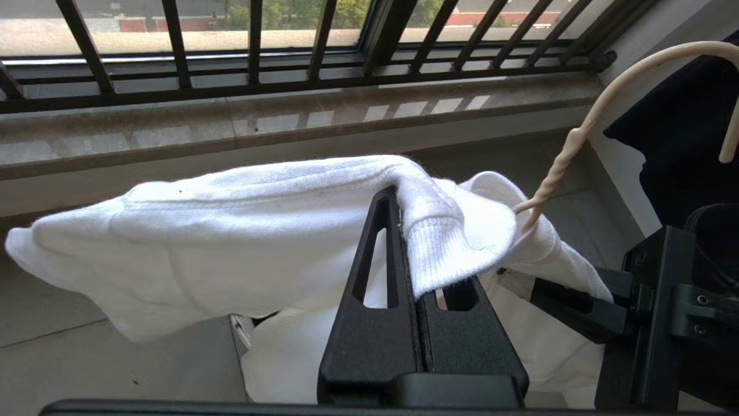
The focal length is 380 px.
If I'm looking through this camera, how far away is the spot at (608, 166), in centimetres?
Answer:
Around 144.0 cm.
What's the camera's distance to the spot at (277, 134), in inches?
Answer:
Around 33.1 in.
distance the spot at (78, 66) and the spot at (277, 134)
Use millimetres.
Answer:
Around 382 mm.
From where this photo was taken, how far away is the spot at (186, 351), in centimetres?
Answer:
Around 86.2 cm.
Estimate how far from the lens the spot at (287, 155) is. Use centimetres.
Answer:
Around 92.2 cm.
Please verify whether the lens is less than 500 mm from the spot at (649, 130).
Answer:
No.
